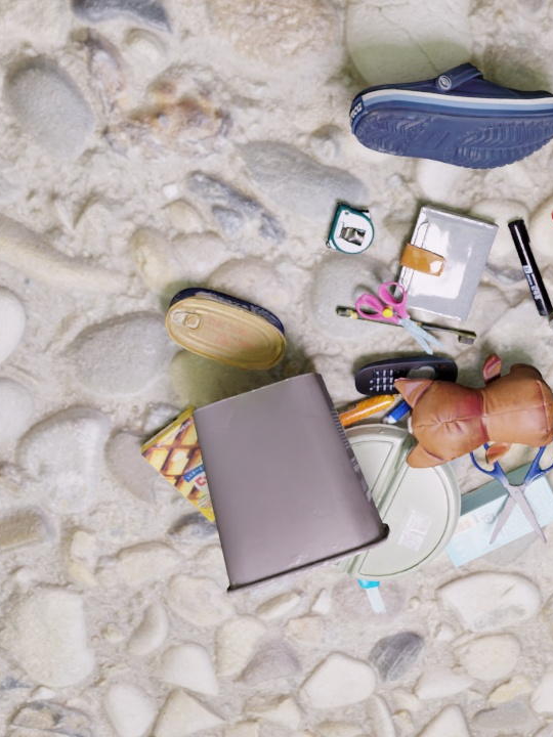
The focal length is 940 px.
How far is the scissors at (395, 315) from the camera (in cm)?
117.1
